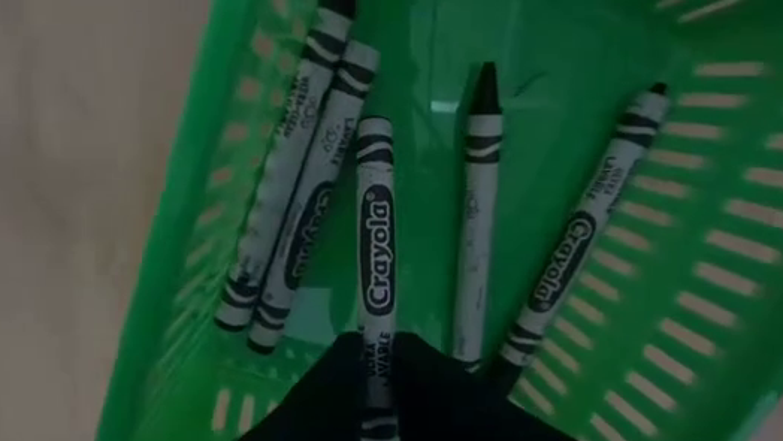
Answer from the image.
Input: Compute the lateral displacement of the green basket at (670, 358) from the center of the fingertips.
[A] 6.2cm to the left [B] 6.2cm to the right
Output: [B] 6.2cm to the right
